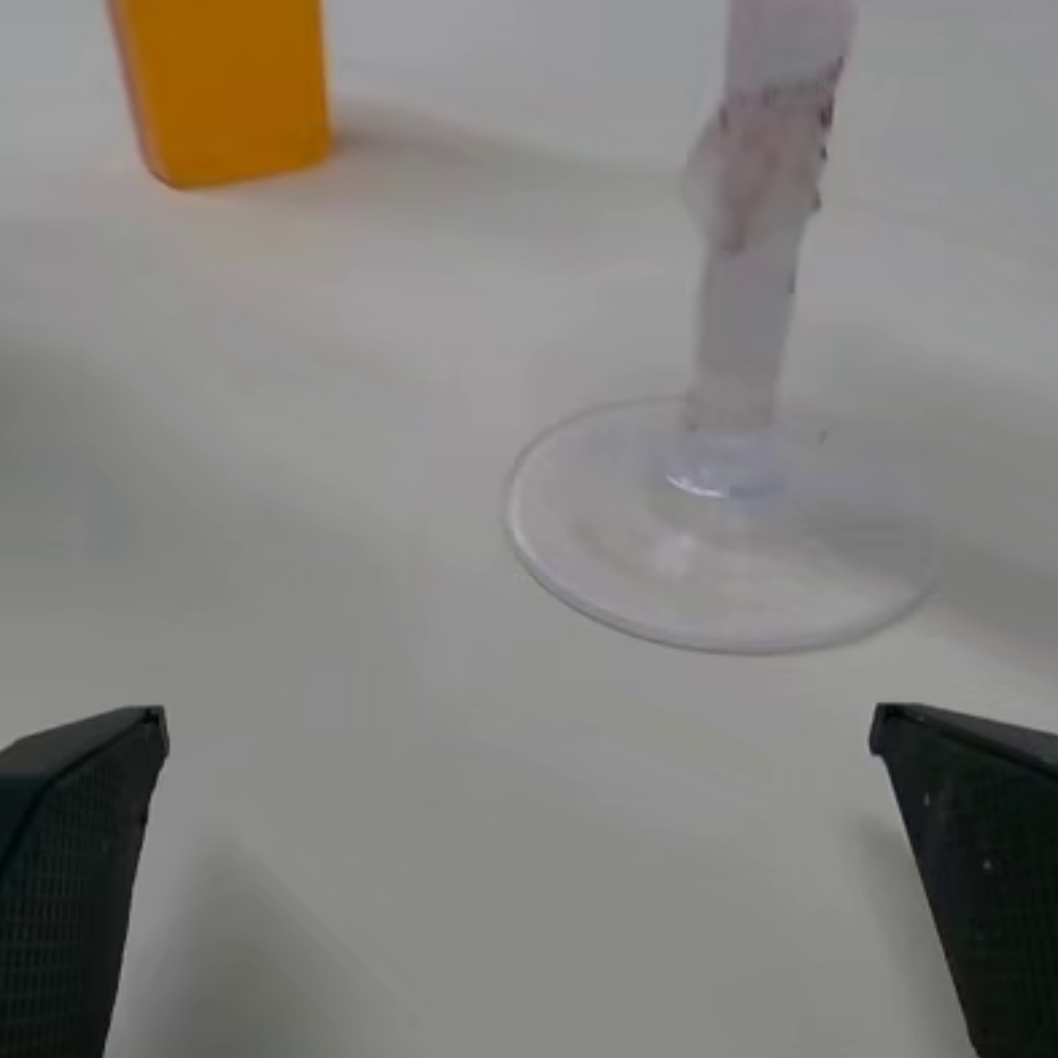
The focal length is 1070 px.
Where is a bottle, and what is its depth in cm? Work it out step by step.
Position in the image: (222, 65)
Endpoints: (130, 92), (323, 76)
Size in the image = √((323 - 130)² + (92 - 76)²) = 194 px
True size ≈ 5.3 cm
Distance = focal length × true size / size in the image = 1070 × 5.3 / 194 = 29.2 cm
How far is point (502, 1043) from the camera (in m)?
0.102
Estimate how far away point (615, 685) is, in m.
0.140
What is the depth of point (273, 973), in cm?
10.7
